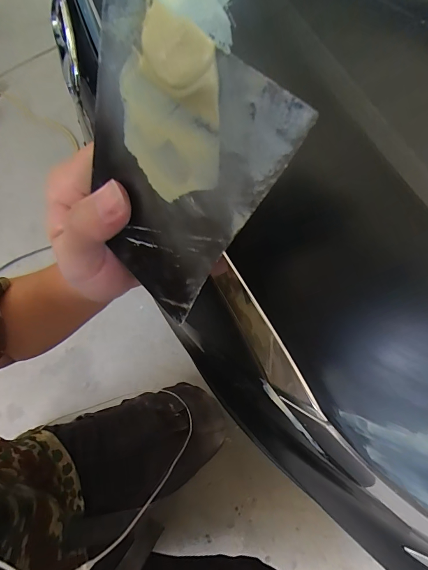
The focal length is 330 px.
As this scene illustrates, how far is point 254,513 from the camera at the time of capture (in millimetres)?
712

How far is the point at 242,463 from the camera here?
2.469ft

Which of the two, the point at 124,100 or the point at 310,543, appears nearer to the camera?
the point at 124,100

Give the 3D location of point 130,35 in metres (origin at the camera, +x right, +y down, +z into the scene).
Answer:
(-0.026, -0.078, 0.106)

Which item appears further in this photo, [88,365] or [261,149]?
[88,365]

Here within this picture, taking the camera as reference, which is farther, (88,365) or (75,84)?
(88,365)

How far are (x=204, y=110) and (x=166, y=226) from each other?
0.175ft

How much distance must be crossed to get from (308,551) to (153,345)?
1.886 ft

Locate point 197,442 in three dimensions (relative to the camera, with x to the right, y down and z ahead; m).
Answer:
(-0.034, 0.315, 0.638)

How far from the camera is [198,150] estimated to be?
0.118 metres

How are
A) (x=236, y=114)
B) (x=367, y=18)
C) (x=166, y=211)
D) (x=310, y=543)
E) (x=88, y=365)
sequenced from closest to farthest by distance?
(x=236, y=114)
(x=166, y=211)
(x=367, y=18)
(x=310, y=543)
(x=88, y=365)

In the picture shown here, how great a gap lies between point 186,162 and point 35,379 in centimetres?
89.6

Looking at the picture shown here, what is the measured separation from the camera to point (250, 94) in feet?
0.326

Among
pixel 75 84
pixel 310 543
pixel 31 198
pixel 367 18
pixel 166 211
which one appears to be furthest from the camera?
pixel 31 198

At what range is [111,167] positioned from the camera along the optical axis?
0.145 meters

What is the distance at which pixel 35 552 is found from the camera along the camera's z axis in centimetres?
32.4

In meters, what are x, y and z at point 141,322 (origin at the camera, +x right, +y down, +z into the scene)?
(-0.196, 0.102, 0.871)

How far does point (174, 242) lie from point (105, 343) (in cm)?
78.7

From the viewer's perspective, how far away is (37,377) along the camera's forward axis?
2.743ft

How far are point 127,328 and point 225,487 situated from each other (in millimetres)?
458

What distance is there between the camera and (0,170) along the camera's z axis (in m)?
1.037

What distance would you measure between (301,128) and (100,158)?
0.298 ft

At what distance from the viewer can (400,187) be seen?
186 mm
